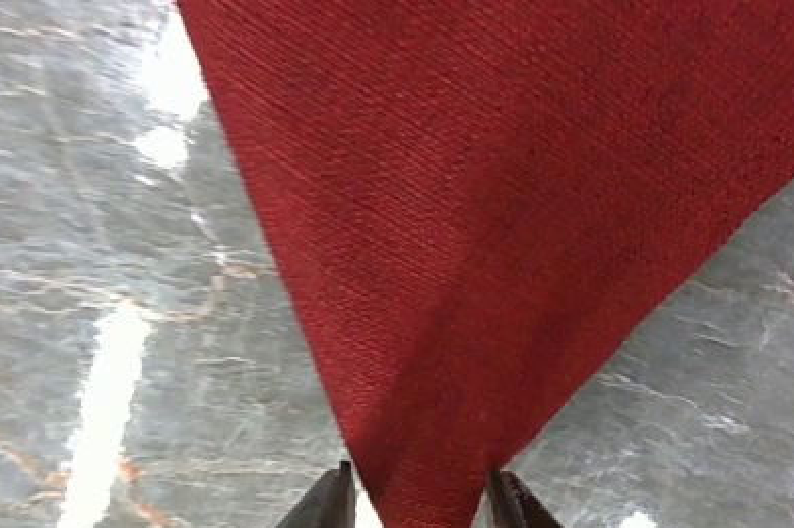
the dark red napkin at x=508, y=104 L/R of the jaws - Right.
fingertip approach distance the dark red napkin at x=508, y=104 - 0.026 m.
